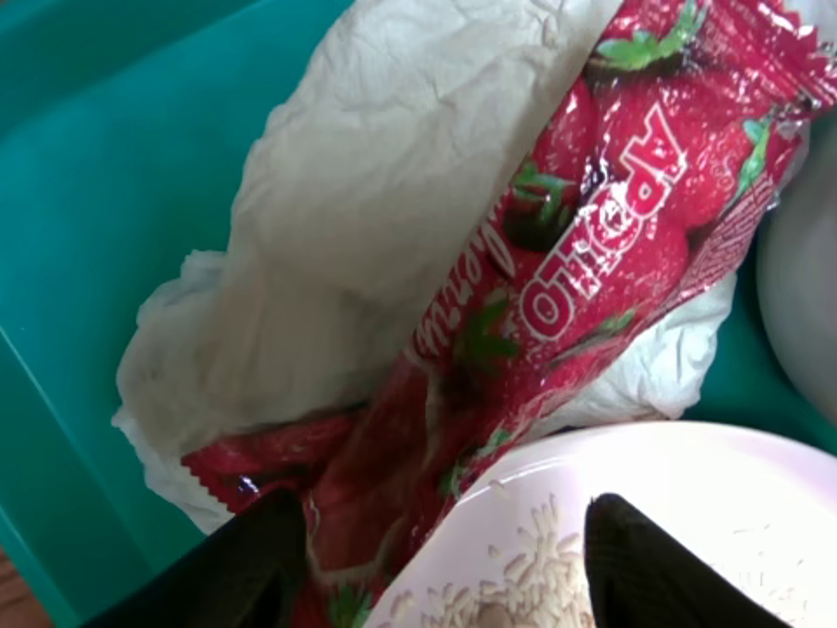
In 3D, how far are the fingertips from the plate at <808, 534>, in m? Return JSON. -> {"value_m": 0.103}
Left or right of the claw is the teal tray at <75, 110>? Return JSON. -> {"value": "left"}
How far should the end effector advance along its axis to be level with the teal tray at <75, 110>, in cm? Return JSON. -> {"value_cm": 6.2}
